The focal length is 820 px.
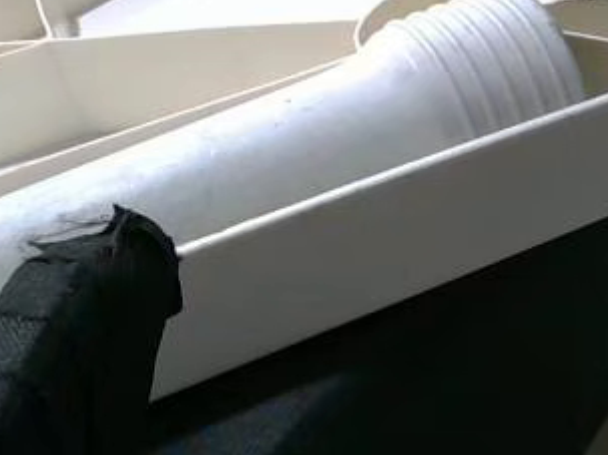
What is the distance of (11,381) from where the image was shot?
0.070m

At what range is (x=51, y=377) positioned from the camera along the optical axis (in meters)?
0.073

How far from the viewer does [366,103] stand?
171mm

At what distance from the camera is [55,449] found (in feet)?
0.245

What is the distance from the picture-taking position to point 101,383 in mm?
83

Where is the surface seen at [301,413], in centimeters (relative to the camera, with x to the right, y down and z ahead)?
(0.0, 3.7, 16.7)

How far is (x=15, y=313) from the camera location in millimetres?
78

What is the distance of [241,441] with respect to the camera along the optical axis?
165 millimetres

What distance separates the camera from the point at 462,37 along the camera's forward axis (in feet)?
0.577

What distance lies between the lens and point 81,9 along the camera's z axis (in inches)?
14.26

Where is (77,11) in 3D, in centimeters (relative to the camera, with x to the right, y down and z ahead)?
(-9.9, -9.5, 36.0)

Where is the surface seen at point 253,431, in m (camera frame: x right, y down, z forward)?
(-0.010, 0.040, 0.166)
